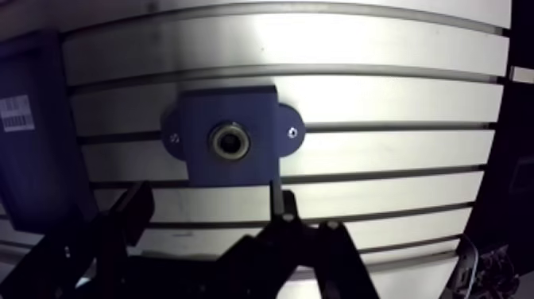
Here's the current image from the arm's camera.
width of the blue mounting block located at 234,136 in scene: 78 millimeters
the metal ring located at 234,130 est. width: 30 millimeters
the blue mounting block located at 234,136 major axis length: 118 millimeters
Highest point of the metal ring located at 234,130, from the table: 28 millimeters
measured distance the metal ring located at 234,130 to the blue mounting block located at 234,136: 7 millimeters
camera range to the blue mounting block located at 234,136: 229 millimeters
